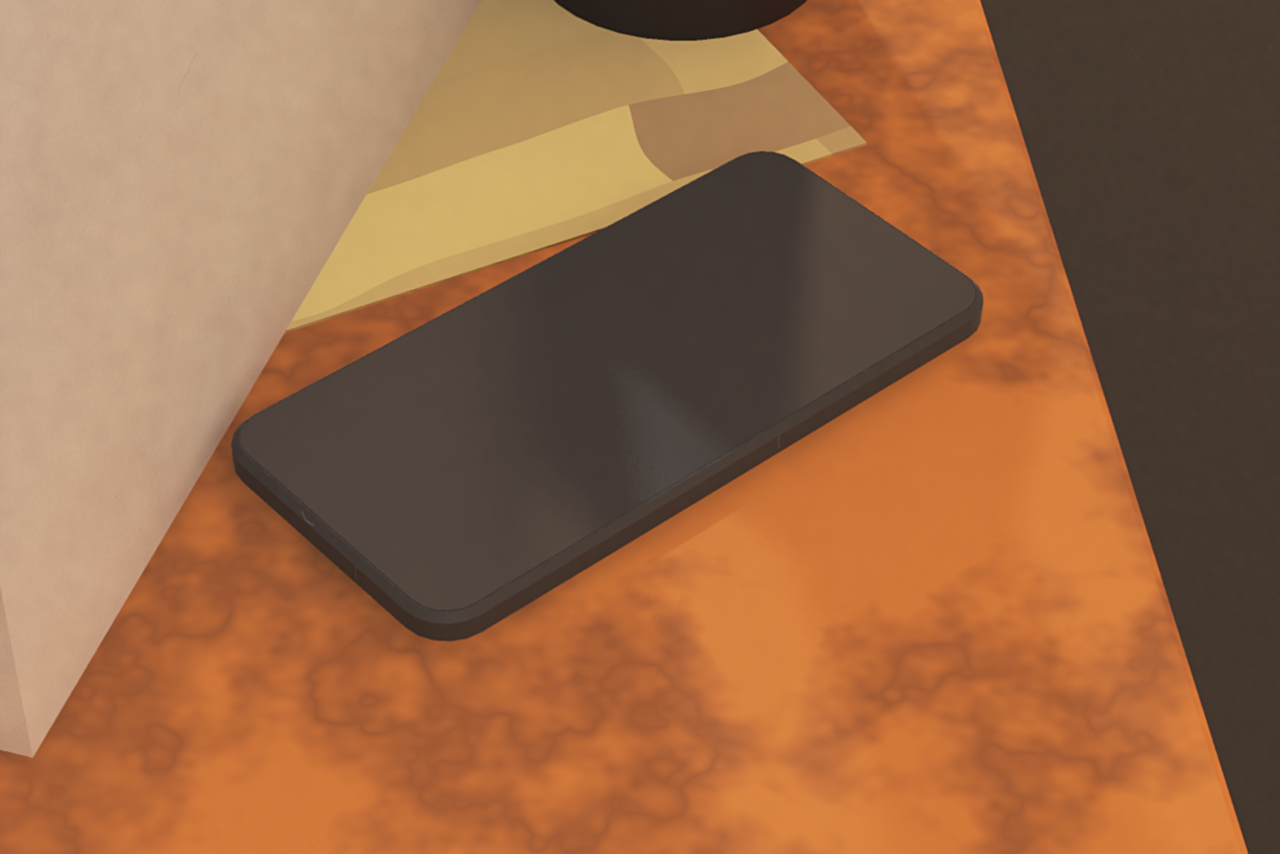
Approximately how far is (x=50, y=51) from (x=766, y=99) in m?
0.252

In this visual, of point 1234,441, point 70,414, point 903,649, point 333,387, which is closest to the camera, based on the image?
point 70,414

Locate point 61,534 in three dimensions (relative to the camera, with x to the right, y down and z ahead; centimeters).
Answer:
(-10.8, 2.0, 56.1)

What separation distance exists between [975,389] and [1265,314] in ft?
4.548

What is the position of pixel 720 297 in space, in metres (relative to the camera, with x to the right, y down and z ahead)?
(0.018, -0.028, 0.659)

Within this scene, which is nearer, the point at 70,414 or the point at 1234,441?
the point at 70,414

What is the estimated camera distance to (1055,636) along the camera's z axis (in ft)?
1.956

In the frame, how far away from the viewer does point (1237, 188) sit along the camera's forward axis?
209.3 cm

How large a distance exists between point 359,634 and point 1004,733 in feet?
0.421

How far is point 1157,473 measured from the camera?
1.877m

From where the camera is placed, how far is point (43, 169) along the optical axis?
52.0 cm

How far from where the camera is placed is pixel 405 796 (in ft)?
1.850

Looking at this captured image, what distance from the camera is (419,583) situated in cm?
59.3

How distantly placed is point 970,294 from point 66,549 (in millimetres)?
211

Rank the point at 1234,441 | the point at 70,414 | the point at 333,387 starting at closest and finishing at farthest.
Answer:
the point at 70,414 → the point at 333,387 → the point at 1234,441

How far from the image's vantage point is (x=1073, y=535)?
2.026 ft

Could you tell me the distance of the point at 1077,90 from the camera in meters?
2.177

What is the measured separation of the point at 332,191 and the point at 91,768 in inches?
6.37

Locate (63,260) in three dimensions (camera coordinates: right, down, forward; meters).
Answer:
(-0.103, -0.030, 0.536)

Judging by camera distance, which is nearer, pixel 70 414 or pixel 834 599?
pixel 70 414

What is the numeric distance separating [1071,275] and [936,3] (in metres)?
1.279

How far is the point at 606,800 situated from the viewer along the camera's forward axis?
0.564 metres
